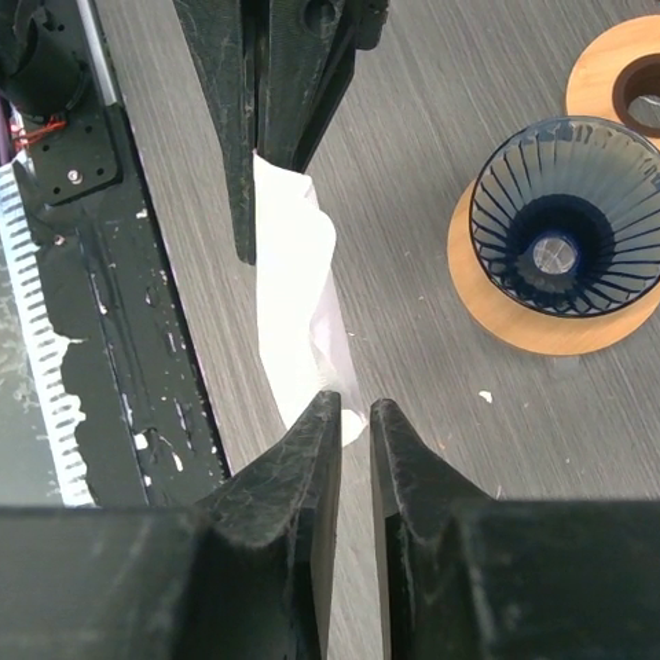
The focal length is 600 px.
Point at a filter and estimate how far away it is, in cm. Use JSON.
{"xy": [576, 202], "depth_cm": 32.2}
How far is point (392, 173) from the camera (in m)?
0.445
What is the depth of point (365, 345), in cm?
43.0
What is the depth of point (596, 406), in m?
0.399
